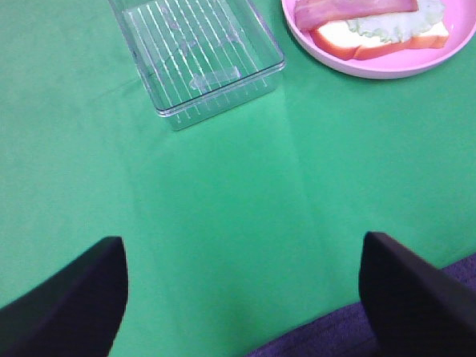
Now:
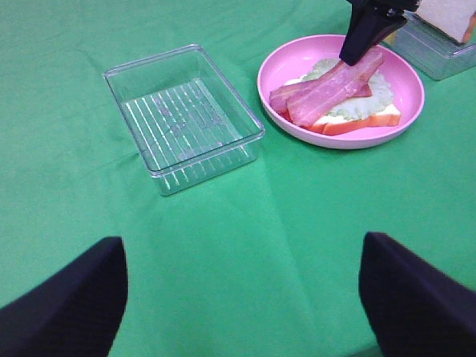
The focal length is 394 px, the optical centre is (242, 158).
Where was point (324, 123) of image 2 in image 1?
[356, 45]
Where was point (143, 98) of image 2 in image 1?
[147, 5]
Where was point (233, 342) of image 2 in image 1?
[246, 288]
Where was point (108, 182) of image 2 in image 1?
[115, 112]
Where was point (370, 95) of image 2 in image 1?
[416, 9]
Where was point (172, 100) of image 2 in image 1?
[181, 9]
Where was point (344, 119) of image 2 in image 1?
[381, 42]
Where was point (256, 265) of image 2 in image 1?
[270, 211]
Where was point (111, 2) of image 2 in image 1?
out of view
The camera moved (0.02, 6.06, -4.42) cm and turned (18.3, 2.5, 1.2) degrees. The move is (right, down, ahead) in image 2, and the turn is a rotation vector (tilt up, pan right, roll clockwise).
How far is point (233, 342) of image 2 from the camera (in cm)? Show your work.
Same point in image 1: (246, 288)
Lens distortion: small
Corrected for the turn = (246, 288) rotated by (-18.3, -2.5, -1.2) degrees = (233, 450)
Parallax in y = 450 − 342 = 108 px
Pixels from centre = 450 − 158 = 292 px
Depth = (focal length × move down − pixels from centre × move ahead) / parallax = (394 × 6.06 − 292 × (-4.42)) / 108 = (2387.64 − (-1290.64)) / 108 = 3678.28 / 108 = 34.1 cm
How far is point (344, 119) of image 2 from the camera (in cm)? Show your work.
Same point in image 1: (381, 42)
Lens distortion: small
Corrected for the turn = (381, 42) rotated by (-18.3, -2.5, -1.2) degrees = (356, 169)
Parallax in y = 169 − 119 = 50 px
Pixels from centre = 169 − 158 = 11 px
Depth = (focal length × move down − pixels from centre × move ahead) / parallax = (394 × 6.06 − 11 × (-4.42)) / 50 = (2387.64 − (-48.62)) / 50 = 2436.26 / 50 = 48.7 cm
